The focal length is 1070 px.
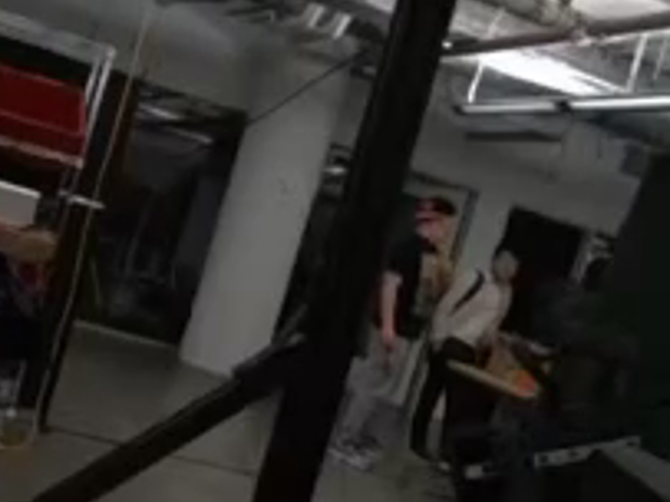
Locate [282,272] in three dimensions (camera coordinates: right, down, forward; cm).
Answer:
(-26.4, 10.4, 506.4)

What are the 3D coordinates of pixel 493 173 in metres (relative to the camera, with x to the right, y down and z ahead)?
(0.697, -0.347, 5.070)

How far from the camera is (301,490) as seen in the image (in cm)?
81.8

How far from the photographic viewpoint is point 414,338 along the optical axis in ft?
15.938

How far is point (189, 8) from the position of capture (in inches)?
199.61

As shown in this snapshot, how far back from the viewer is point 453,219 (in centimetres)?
498.5

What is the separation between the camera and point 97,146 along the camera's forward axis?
479.5 cm

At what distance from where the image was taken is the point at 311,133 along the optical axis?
5.170m

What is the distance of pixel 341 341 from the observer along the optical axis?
0.813 metres

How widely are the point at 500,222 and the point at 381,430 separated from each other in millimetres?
1107

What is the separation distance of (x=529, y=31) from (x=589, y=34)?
259 millimetres

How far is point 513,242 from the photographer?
5.067 m

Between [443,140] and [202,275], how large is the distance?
4.121ft

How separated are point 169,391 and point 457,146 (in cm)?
170.7

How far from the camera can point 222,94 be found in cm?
509.4

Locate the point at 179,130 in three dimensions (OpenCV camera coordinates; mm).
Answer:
(-735, -559, 4976)
